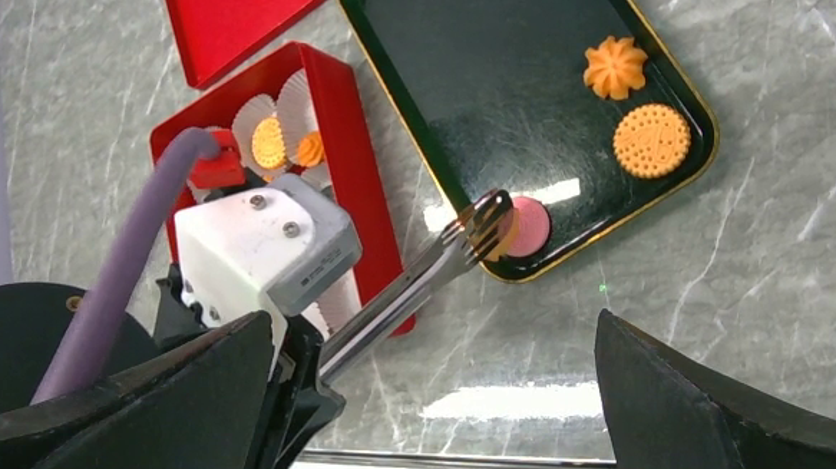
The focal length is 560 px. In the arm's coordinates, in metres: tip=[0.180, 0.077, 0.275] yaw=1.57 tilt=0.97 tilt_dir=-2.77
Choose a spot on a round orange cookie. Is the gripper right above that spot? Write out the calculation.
Round orange cookie: at (654, 132)
Where the gripper would land: (629, 283)
Offset right in the picture ≈ 0.019 m
Offset up in the picture ≈ 0.100 m
Picture right, in the arm's axes = (cos(yaw), sin(yaw)) = (cos(1.57), sin(1.57)) = (0.001, 1.000)
Picture up, in the arm's axes = (-sin(yaw), cos(yaw)) = (-1.000, 0.001)
Move = offset right × picture right + offset up × picture up = 0.019 × (0.001, 1.000) + 0.100 × (-1.000, 0.001) = (-0.100, 0.019) m
New position = tip + move = (0.180, 0.077) + (-0.100, 0.019) = (0.080, 0.096) m
Length of the move = √((-0.100)² + 0.019²) = 0.102 m
Lined up (within 0.02 m)? 0.102 ≥ 0.02, so no
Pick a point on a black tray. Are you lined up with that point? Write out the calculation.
Black tray: at (478, 13)
Where the gripper would land: (629, 283)
Offset right in the picture ≈ -0.114 m
Offset up in the picture ≈ 0.209 m
Picture right, in the arm's axes = (cos(yaw), sin(yaw)) = (cos(1.57), sin(1.57)) = (0.001, 1.000)
Picture up, in the arm's axes = (-sin(yaw), cos(yaw)) = (-1.000, 0.001)
Move = offset right × picture right + offset up × picture up = -0.114 × (0.001, 1.000) + 0.209 × (-1.000, 0.001) = (-0.209, -0.114) m
New position = tip + move = (0.180, 0.077) + (-0.209, -0.114) = (-0.029, -0.037) m
Length of the move = √((-0.209)² + (-0.114)²) = 0.238 m
Lined up (within 0.02 m)? 0.238 ≥ 0.02, so no
